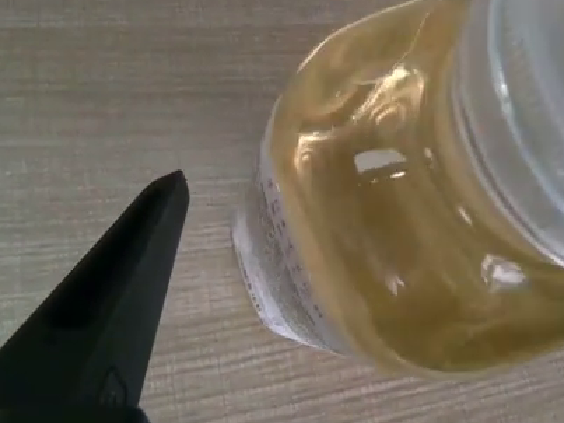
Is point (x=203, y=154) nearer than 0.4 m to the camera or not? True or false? True.
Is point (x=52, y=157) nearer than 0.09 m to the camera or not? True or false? False.
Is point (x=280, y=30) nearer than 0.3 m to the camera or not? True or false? True.
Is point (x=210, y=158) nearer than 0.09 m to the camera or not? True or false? False.
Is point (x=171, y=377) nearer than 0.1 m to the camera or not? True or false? False.
